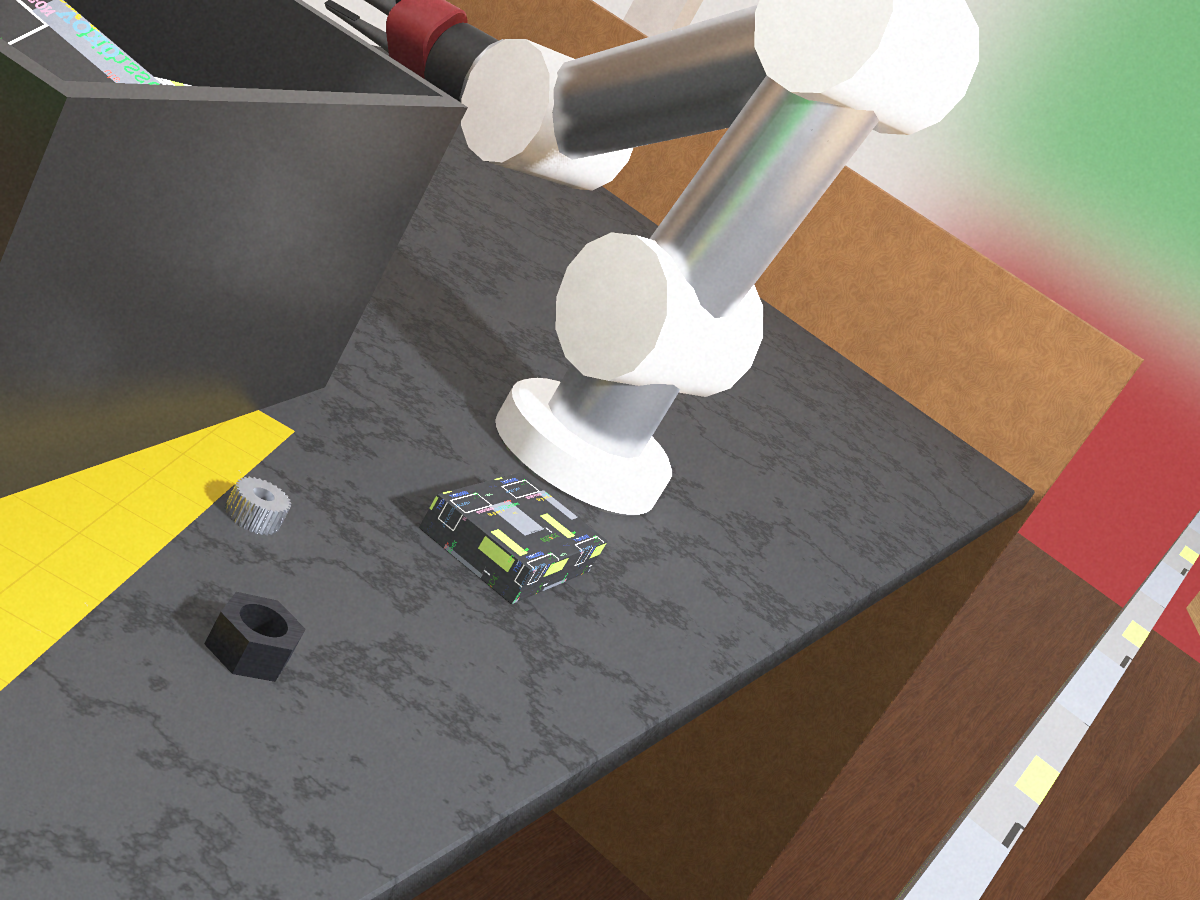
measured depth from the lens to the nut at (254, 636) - 69.8 centimetres.
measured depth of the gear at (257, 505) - 81.1 centimetres.
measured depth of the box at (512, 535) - 91.5 centimetres.
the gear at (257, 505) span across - 3.2 centimetres.
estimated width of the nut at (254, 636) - 3.9 centimetres.
